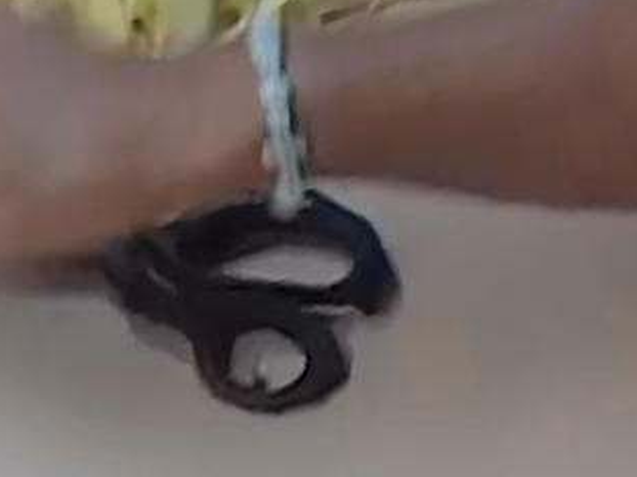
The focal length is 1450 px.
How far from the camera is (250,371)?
1.478 feet

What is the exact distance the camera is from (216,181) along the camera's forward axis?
390mm

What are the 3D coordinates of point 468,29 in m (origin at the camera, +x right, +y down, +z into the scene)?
(0.041, -0.057, 0.400)

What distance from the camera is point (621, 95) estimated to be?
15.87 inches

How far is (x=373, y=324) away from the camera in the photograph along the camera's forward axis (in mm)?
460

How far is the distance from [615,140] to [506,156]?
31mm

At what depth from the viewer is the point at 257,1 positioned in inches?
21.55

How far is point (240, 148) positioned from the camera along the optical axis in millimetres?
384

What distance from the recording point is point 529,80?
0.39 metres

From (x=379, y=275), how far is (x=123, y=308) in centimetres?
8.3

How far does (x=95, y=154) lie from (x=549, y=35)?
0.411ft

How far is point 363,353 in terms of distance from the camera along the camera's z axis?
1.518ft

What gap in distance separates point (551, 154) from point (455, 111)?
34 millimetres

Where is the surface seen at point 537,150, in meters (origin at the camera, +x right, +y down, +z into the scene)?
(0.061, -0.024, 0.405)

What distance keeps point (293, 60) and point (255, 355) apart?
0.362ft

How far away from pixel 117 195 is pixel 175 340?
8.9cm

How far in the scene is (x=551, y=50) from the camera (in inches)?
15.41

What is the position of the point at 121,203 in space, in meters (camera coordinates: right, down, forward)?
(-0.052, -0.009, 0.387)
